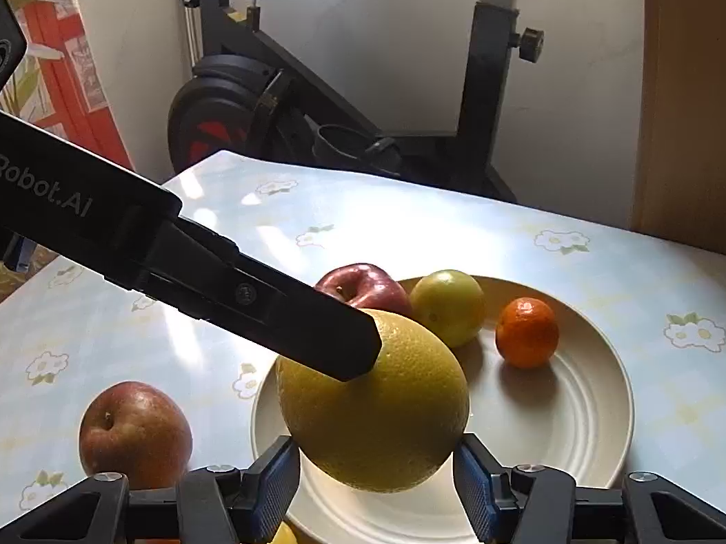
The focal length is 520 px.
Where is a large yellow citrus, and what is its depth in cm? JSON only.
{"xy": [378, 431], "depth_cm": 12.1}
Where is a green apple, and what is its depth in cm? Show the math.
Pixel: (447, 300)
Opposite edges: (420, 279), (480, 328)
Size in pixels = sqrt((480 - 420)^2 + (328 - 279)^2) = 77 px
Real size ≈ 4.5 cm
Distance = focal length * real size / size in pixels = 520 * 4.5 / 77 = 30.4 cm
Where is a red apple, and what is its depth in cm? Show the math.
Pixel: (363, 285)
Opposite edges: (322, 278), (406, 293)
Size in pixels = sqrt((406 - 322)^2 + (293 - 278)^2) = 85 px
Real size ≈ 4.9 cm
Distance = focal length * real size / size in pixels = 520 * 4.9 / 85 = 30.0 cm
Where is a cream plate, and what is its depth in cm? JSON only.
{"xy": [566, 415], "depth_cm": 26.1}
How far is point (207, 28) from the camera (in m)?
0.912
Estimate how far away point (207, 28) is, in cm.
91.2
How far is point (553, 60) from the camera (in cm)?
89.9
